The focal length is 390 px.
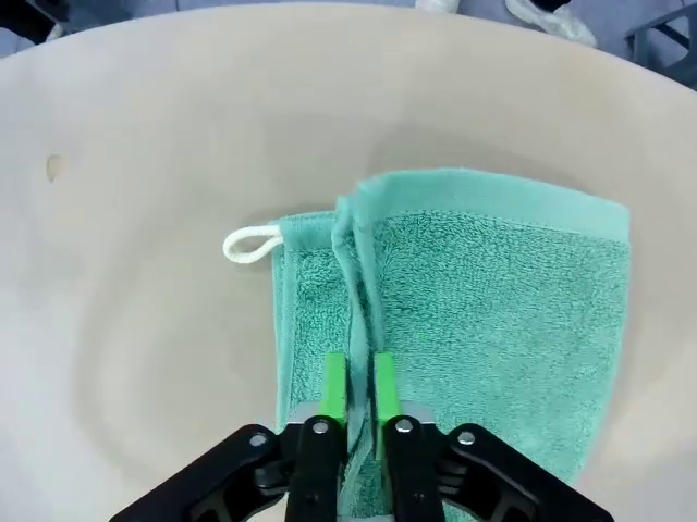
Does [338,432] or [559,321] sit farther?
[559,321]

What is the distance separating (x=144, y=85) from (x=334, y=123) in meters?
0.122

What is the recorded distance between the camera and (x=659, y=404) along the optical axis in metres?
0.187

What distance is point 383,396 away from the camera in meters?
0.116

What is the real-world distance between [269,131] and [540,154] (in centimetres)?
13.9

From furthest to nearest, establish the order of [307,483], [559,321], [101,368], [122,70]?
[101,368]
[122,70]
[559,321]
[307,483]

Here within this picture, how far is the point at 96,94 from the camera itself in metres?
0.201

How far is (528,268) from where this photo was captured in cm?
16.5

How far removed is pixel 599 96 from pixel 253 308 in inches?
8.73

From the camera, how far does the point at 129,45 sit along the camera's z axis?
193 mm

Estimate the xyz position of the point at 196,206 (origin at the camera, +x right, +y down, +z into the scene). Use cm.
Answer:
(-8.4, -3.4, 20.3)

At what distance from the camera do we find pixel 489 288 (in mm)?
167

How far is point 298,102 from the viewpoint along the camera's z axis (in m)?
0.188

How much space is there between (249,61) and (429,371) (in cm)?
18.2

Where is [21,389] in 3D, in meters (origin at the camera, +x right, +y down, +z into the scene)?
(-0.293, 0.108, 0.251)

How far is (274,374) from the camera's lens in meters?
0.212

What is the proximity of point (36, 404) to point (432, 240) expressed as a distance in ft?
1.129

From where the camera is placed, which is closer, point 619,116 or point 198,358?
point 619,116

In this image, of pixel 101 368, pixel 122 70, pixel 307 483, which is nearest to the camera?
pixel 307 483

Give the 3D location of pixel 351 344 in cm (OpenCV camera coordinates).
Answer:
(0.0, 3.1, 16.0)

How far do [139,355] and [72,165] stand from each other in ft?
0.439

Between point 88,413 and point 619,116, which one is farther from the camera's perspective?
point 88,413

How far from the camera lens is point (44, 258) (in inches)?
8.83
